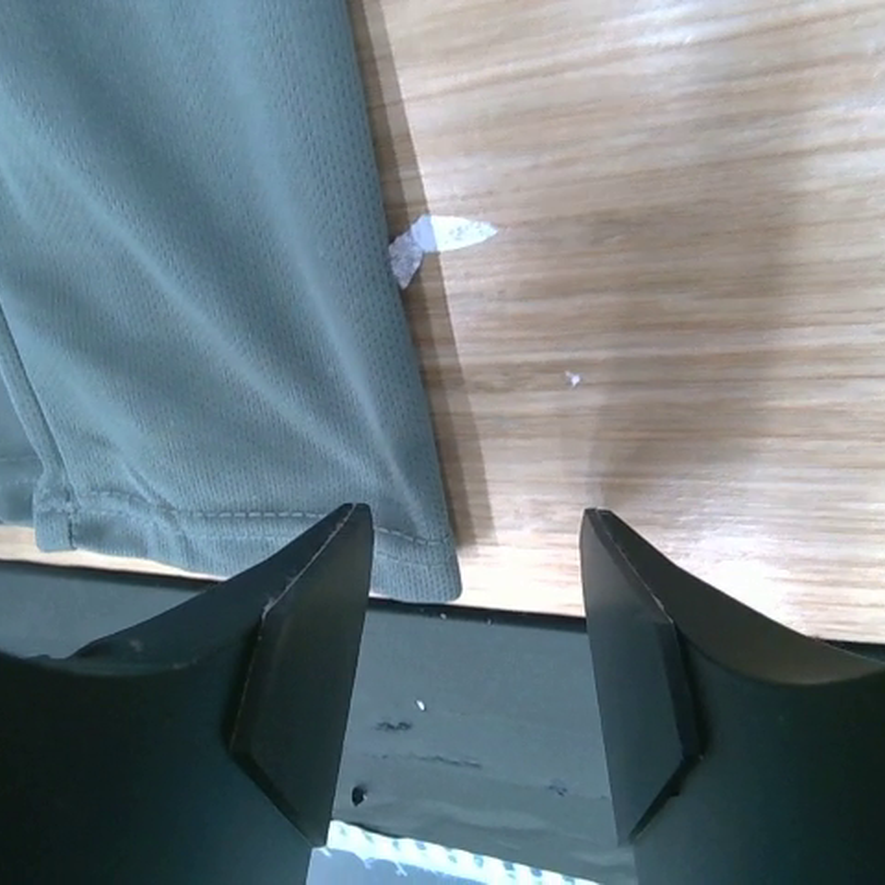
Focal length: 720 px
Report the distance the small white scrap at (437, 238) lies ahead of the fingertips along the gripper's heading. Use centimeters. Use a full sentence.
Ignoring sideways offset, the small white scrap at (437, 238) is ahead of the fingertips along the gripper's axis by 3.2 centimeters.
